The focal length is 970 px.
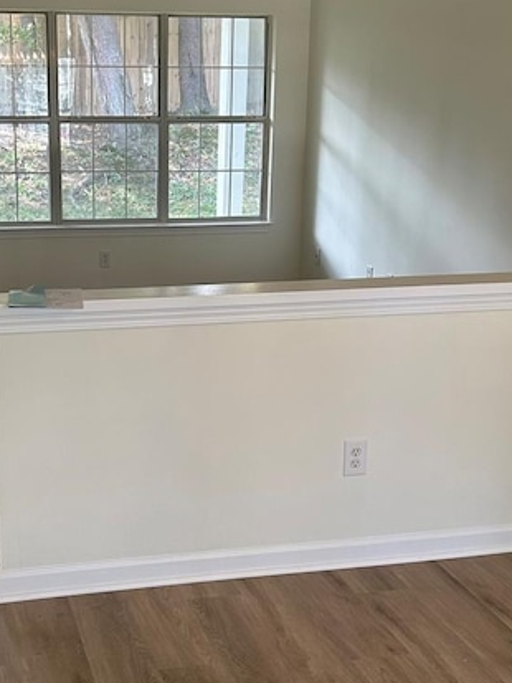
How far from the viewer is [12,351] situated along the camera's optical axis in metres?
2.54

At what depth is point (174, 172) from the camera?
6.94m

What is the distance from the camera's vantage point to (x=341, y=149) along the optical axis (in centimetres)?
643

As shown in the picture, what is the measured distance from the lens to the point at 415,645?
2.63 metres

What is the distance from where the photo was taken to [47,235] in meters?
6.61

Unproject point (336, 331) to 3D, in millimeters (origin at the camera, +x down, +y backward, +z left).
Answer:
(-28, -2843, -228)

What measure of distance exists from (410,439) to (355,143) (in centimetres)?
353

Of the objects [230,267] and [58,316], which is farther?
[230,267]

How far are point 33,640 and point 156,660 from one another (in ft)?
1.12

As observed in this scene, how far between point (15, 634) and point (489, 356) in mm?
1611

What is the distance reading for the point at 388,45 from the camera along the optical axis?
5677mm

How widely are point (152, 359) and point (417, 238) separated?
3.05 m

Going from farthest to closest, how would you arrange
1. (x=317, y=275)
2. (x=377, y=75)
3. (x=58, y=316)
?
(x=317, y=275)
(x=377, y=75)
(x=58, y=316)

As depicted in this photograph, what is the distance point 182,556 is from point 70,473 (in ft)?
1.45

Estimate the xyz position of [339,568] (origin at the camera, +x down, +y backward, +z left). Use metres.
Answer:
(0.70, -3.02, -0.25)

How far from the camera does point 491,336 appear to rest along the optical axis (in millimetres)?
3002

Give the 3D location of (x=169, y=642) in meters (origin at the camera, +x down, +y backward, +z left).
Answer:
(0.80, -2.56, 0.23)

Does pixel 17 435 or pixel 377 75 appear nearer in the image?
pixel 17 435

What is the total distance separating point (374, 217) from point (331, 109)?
3.32 feet

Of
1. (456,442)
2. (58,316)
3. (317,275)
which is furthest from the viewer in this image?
(317,275)

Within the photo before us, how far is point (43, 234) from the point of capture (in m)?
6.60

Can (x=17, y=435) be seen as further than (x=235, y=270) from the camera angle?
No

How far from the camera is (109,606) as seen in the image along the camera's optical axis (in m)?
2.73
